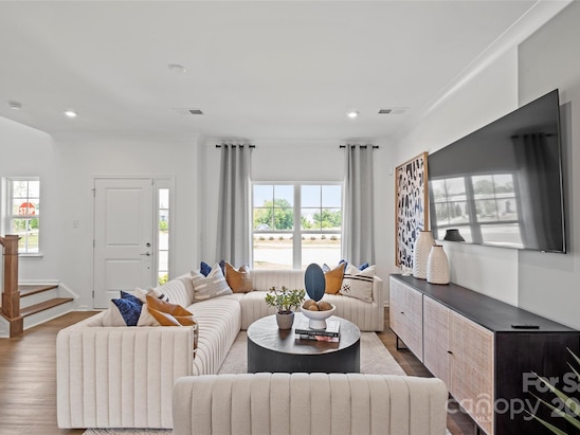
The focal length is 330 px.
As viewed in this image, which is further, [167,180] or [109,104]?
[167,180]

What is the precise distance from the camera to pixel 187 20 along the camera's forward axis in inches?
83.0

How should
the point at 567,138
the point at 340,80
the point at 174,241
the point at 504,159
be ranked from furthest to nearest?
the point at 174,241 > the point at 340,80 > the point at 504,159 > the point at 567,138

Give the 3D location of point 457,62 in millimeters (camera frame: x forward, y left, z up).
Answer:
(2651, -1353, 1247)

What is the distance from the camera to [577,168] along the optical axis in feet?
5.74

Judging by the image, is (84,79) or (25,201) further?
(25,201)

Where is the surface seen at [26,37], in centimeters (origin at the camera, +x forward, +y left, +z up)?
(236, 187, 128)

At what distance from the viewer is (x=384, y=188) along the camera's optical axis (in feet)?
17.1

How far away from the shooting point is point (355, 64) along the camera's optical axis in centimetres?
267

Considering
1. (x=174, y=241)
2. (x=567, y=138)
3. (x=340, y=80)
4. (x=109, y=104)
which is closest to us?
(x=567, y=138)

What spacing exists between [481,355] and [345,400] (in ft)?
3.79

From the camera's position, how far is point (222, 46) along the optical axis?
241cm

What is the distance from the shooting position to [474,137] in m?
2.63

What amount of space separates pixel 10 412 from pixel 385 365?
2976 millimetres

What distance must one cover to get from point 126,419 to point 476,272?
2831 millimetres

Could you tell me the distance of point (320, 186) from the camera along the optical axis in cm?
528

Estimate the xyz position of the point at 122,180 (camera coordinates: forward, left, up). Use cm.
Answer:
(507, 256, 57)

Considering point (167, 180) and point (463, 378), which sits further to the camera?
point (167, 180)

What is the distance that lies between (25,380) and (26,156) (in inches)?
155

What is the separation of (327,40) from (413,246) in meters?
2.78

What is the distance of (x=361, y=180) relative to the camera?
515cm

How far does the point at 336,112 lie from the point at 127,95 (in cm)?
228

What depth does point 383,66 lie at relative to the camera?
8.88ft
